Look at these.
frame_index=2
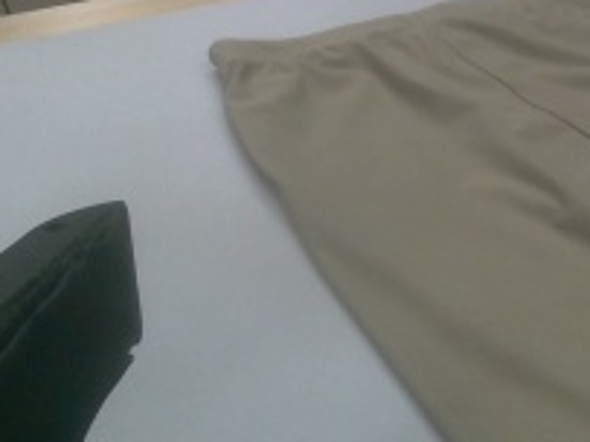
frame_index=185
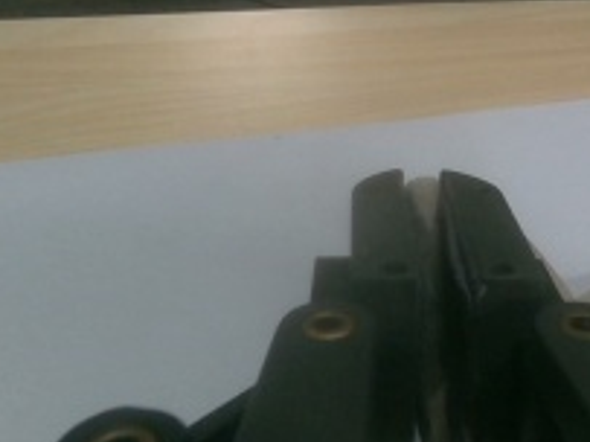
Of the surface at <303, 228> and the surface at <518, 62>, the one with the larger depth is the surface at <518, 62>.
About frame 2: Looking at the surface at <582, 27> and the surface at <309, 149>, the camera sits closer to the surface at <309, 149>.
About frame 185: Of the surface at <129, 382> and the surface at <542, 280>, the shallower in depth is the surface at <542, 280>.
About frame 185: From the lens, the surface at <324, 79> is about 32.2 cm away.
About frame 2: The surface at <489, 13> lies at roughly 40.3 cm from the camera.
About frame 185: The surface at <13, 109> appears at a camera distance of 27.8 cm.
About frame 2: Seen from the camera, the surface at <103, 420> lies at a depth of 19.2 cm.
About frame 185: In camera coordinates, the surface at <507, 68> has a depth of 35.4 cm.
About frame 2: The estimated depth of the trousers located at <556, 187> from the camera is 26.6 cm.
